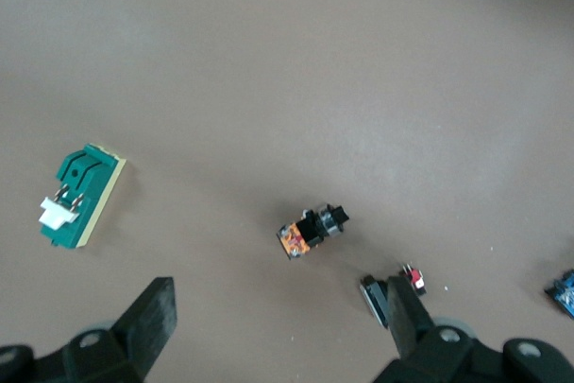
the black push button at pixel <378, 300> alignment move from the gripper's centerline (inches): right by 4; down by 5
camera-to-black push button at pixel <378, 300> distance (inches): 15
